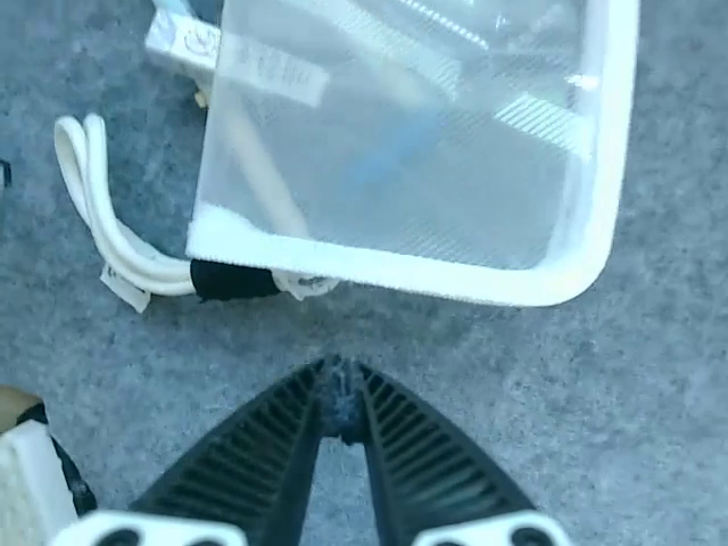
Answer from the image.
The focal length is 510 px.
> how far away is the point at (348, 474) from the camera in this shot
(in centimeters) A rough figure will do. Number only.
20
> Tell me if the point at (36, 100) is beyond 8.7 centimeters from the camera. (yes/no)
Yes.
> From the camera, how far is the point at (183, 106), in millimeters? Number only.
194
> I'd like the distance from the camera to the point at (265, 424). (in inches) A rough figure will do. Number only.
4
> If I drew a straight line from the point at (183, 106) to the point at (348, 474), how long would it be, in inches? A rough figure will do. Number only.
6
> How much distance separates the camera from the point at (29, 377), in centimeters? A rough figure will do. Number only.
21
